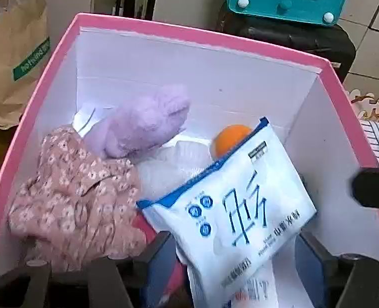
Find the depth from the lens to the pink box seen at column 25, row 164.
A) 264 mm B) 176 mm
B
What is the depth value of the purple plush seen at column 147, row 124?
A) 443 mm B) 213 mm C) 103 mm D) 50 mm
B
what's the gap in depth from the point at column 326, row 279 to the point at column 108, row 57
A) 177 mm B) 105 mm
A
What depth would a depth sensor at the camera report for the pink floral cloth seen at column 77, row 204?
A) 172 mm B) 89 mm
A
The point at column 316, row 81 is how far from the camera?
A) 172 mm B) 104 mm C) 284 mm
C
